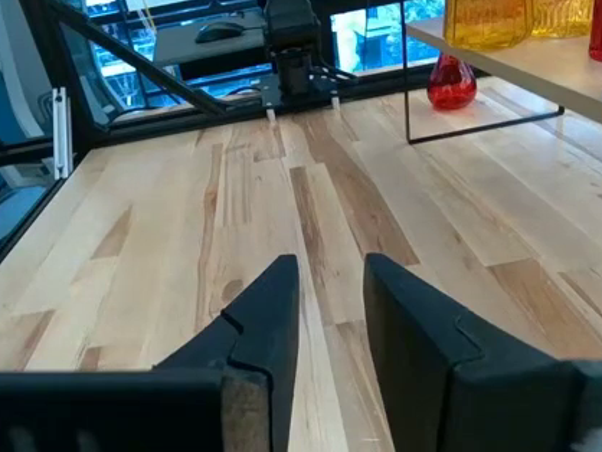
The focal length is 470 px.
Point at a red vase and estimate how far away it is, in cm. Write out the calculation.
Position in the image: (452, 82)
Edges: (430, 78), (476, 93)
Span in the image = √((476 − 430)² + (93 − 78)²) = 48 px
Real span ≈ 6.9 cm
Distance = focal length × real span ÷ span in the image = 470 × 6.9 ÷ 48 = 67.6 cm
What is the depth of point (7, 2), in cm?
152.3
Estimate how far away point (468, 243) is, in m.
0.391
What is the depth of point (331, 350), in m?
0.314
